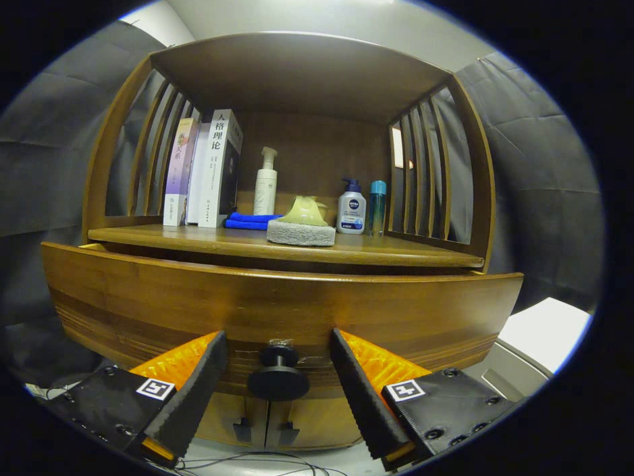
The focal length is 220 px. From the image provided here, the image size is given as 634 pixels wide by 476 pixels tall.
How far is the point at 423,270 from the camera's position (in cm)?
23.4

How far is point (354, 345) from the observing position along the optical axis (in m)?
0.12

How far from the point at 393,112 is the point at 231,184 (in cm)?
46.6

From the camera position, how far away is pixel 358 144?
22.18 inches

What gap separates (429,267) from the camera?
0.23 meters

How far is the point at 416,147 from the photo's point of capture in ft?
1.40

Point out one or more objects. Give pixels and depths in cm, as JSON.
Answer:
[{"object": "drawer", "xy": [280, 310], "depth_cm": 13.5}]

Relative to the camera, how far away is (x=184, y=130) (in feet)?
1.01

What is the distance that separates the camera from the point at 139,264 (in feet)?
0.38

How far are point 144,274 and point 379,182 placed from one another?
48.1cm

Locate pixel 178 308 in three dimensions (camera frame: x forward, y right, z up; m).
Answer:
(0.124, -0.094, -0.056)

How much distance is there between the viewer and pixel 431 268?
0.24m

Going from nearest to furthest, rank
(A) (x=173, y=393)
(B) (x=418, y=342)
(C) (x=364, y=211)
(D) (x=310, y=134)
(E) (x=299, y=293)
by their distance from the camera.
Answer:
(A) (x=173, y=393)
(E) (x=299, y=293)
(B) (x=418, y=342)
(C) (x=364, y=211)
(D) (x=310, y=134)

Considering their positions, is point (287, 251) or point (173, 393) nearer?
point (173, 393)

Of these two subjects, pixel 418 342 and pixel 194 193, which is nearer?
pixel 418 342

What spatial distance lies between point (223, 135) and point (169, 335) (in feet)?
1.23

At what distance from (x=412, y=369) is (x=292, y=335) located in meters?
0.08

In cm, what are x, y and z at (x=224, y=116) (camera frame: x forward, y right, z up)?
(33.5, -16.4, 27.0)
